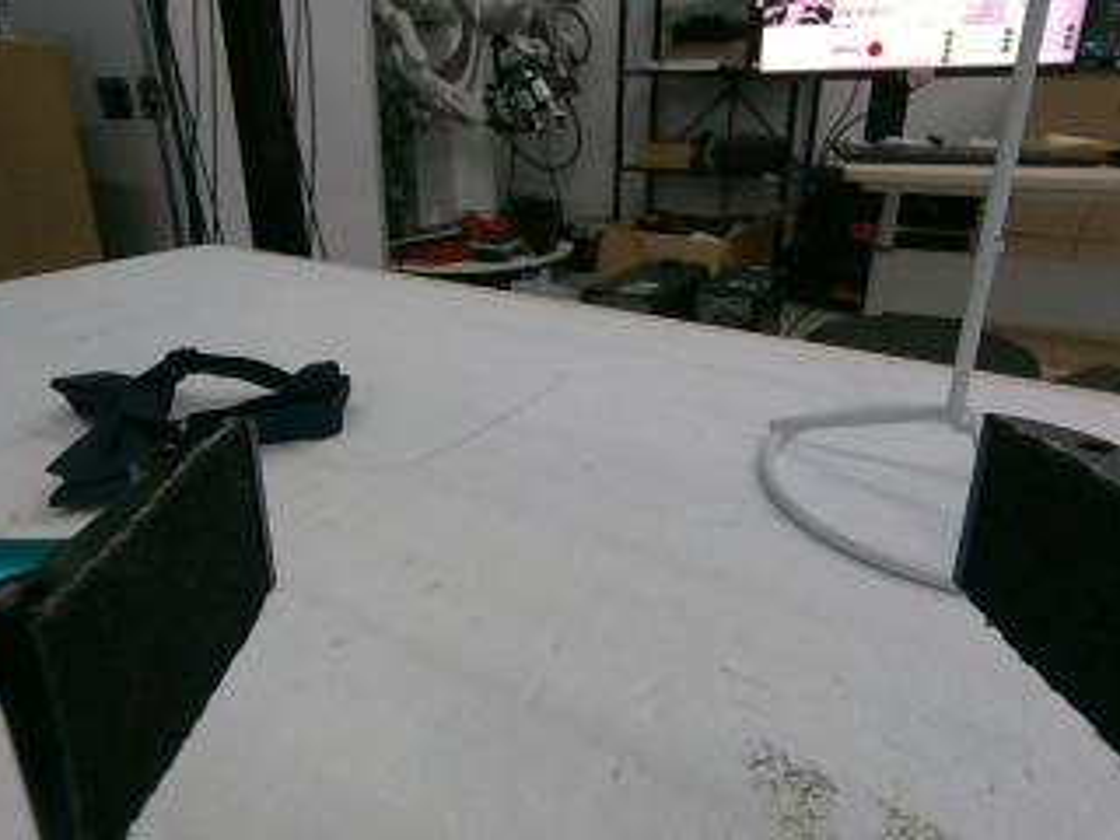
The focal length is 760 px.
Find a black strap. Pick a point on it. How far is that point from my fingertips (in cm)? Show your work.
Where the fingertips would meet: at (593, 462), depth ≈ 11.2 cm
Black strap: at (120, 404), depth ≈ 30.4 cm
Ahead = object depth - fingertip depth = 30.4 - 11.2 = 19.2 cm
Right of the fingertips ≈ -17.5 cm
Down from the fingertips ≈ -1.2 cm
Total distance = √(ahead² + right² + down²) = √(19.2² + (-17.5)² + (-1.2)²) = 26.0 cm
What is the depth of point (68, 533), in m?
0.246
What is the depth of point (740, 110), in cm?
312.5
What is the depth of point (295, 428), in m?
0.308
